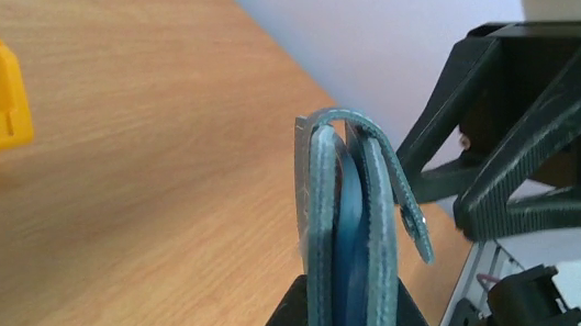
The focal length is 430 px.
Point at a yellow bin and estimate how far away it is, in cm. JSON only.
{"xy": [14, 126], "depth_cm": 31.4}
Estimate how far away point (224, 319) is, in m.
0.359
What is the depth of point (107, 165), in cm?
39.5
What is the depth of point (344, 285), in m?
0.070
